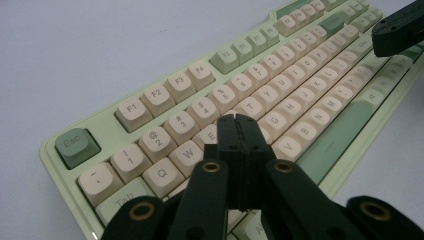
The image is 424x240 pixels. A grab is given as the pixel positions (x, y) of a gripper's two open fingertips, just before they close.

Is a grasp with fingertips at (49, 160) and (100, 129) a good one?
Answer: Yes

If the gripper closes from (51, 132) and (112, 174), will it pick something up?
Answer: No

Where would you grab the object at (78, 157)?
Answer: [[42, 167], [110, 129]]

